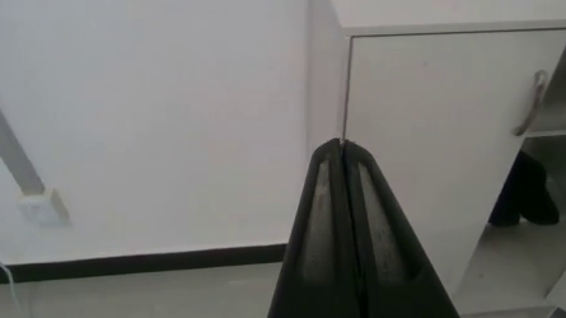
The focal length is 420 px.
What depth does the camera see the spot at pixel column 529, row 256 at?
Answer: 1068 mm
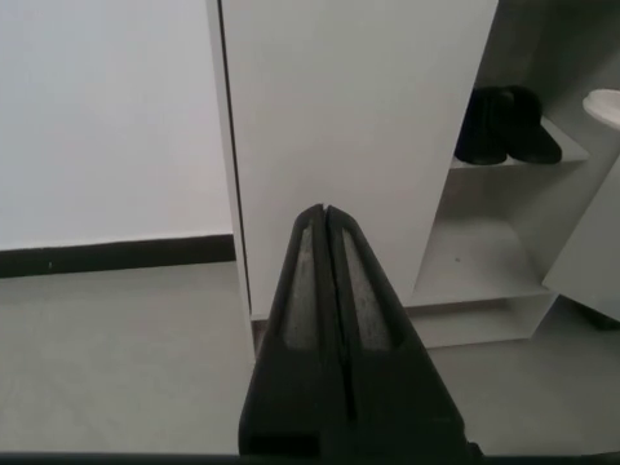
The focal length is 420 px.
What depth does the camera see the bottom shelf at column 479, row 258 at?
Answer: 848 mm
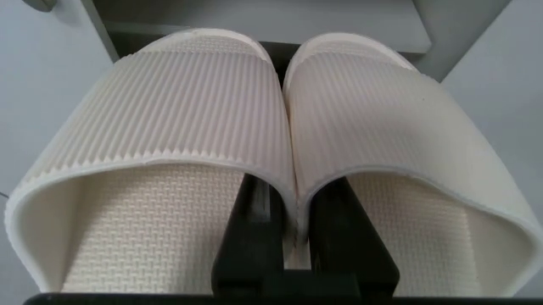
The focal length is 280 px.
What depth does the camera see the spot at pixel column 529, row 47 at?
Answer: 334 mm
